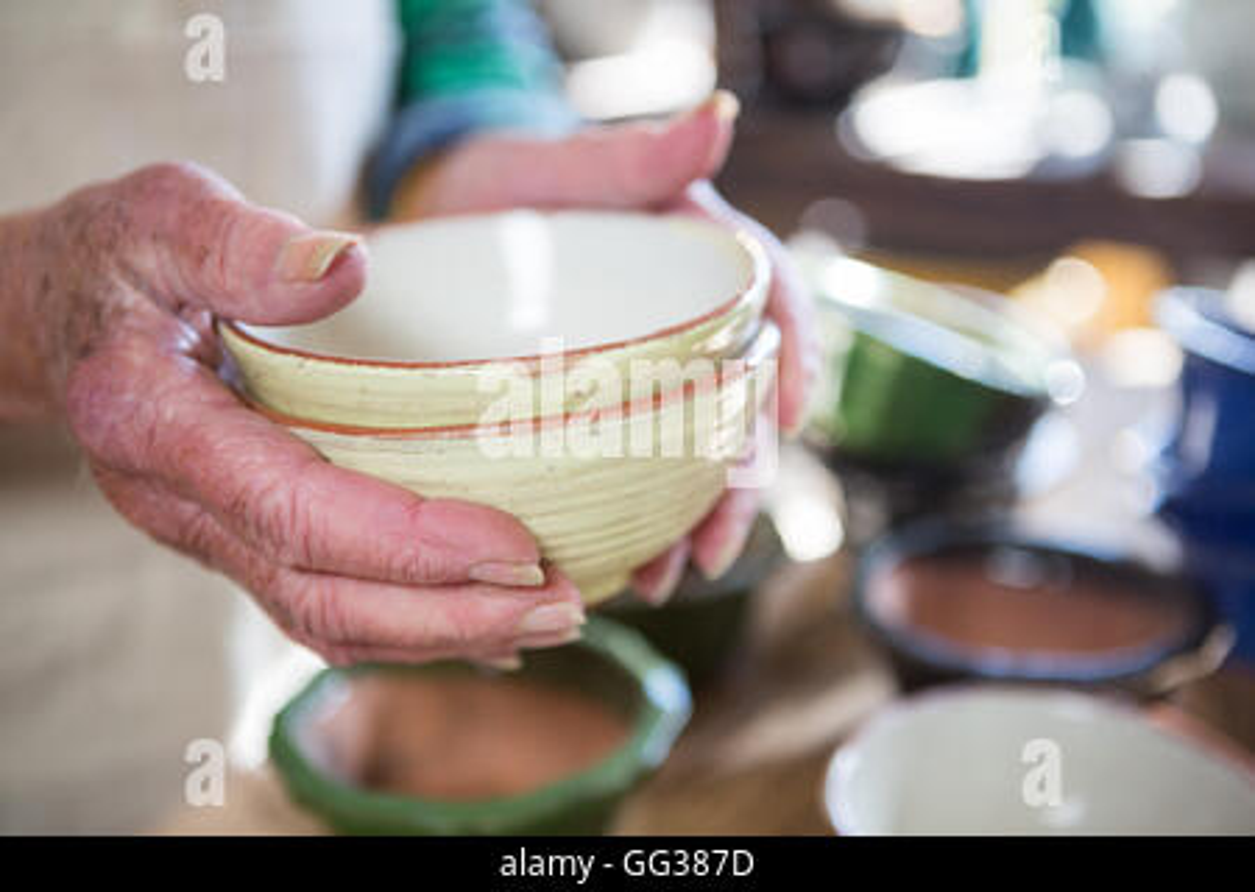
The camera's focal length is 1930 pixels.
In this photo, of the green bowl @ <522, 815> and the stacked bowl @ <539, 374>, the more distant one is the green bowl.
For the ceramic bowl @ <506, 313> versus the surface at <935, 436>, closer to the camera is the ceramic bowl @ <506, 313>.
The distance from the camera to the surface at <1047, 581> is 65.7 centimetres.
The camera sees the surface at <578, 299> at a depth of 55.3 centimetres.
From the look of it, the surface at <561, 249> is 55.1 centimetres from the camera.
Taking depth into account, the stacked bowl @ <539, 374> and the ceramic bowl @ <506, 313> are 12.2 centimetres apart.
